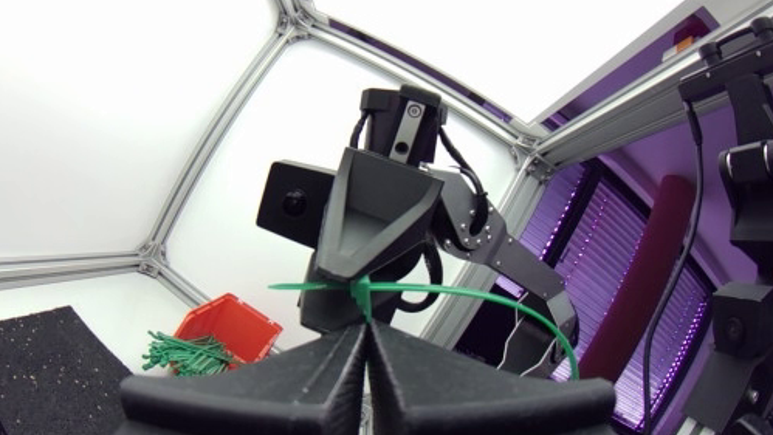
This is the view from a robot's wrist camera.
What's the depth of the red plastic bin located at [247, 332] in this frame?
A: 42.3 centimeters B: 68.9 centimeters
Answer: B
